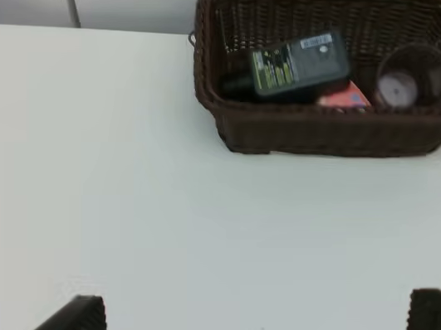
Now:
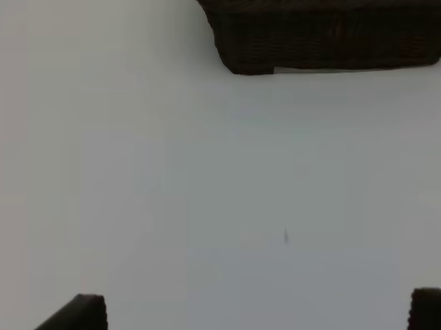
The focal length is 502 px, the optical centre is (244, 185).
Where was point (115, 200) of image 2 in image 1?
[109, 287]
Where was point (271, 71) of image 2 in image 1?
[268, 153]
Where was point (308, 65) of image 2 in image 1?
[304, 151]
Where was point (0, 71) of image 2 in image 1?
[5, 134]
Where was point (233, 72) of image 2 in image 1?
[231, 150]
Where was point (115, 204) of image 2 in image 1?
[108, 292]
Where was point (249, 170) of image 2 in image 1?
[237, 263]
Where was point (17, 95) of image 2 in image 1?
[20, 163]
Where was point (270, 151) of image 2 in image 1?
[258, 243]
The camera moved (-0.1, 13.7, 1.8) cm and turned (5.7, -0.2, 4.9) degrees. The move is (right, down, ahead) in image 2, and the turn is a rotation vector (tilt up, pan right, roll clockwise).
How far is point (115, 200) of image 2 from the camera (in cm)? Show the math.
In image 1: (109, 287)
Lens distortion: small
Without the rotation = (109, 287) rotated by (-5.7, 0.2, -4.9) degrees = (119, 352)
Shift in y = 352 - 200 = 152 px
Pixels from centre = 352 - 185 = 167 px
Depth = (focal length × move down - pixels from centre × move ahead) / shift = (502 × 13.7 - 167 × 1.8) / 152 = (6877.4 - 300.6) / 152 = 6576.8 / 152 = 43.3 cm
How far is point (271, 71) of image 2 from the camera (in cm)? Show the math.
In image 1: (268, 153)
Lens distortion: small
Without the rotation = (268, 153) rotated by (-5.7, 0.2, -4.9) degrees = (269, 201)
Shift in y = 201 - 71 = 130 px
Pixels from centre = 201 - 185 = 16 px
Depth = (focal length × move down - pixels from centre × move ahead) / shift = (502 × 13.7 - 16 × 1.8) / 130 = (6877.4 - 28.8) / 130 = 6848.6 / 130 = 52.7 cm
